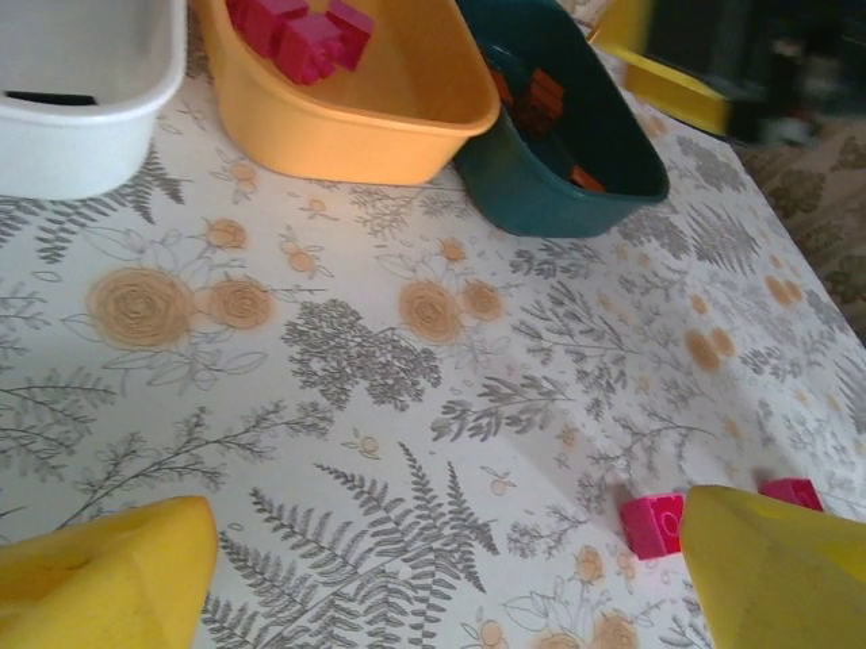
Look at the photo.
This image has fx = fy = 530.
Of the dark teal tray at (516,175) and the pink lego at (651,519), the object with the smaller distance to the gripper's fingertips is the pink lego.
best vertical move in the frame to get closer to the pink brick at (311,46): up
Moving the dark teal tray at (516,175) over to the white tray at (112,50) requires a horizontal shift in the frame to the left.
The gripper backs away from the pink brick at (311,46) by moving to the right.
In image terms, the vertical direction the white tray at (112,50) must move to reach the pink lego at (651,519) is down.
